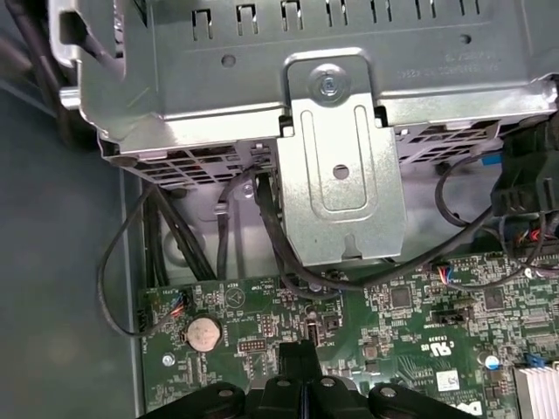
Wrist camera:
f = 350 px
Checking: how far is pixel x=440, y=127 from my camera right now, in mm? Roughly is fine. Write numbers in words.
one hundred fifty-three millimetres
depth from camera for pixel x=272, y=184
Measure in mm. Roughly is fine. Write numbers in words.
one hundred fifty-nine millimetres
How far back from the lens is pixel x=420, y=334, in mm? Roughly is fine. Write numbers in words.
two hundred thirteen millimetres
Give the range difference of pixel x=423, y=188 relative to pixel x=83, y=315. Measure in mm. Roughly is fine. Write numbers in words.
seventy-six millimetres
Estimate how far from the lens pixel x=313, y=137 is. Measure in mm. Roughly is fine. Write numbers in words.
one hundred forty-one millimetres
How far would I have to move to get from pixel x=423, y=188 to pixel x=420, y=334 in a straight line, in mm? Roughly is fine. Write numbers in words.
ninety-five millimetres
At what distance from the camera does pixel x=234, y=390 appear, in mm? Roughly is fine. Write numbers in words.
one hundred four millimetres
